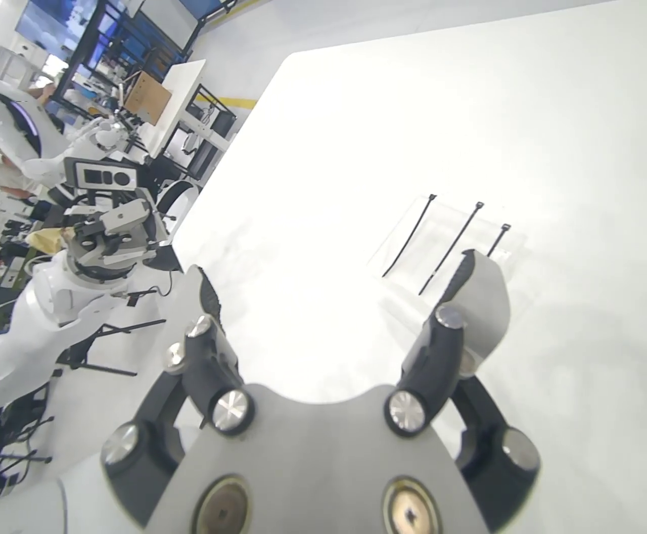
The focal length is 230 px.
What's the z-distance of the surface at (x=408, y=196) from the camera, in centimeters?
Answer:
Around 27.9 centimeters.
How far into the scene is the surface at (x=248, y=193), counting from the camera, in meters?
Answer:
I'd say 0.490 meters.
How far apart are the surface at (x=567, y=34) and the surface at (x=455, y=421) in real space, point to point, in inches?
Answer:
It comes to 15.4 inches.
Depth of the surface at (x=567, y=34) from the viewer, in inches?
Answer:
Looks like 9.0 inches.
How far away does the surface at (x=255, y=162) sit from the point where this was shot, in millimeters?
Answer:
That's 512 millimeters.
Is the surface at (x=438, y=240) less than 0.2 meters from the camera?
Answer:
nope
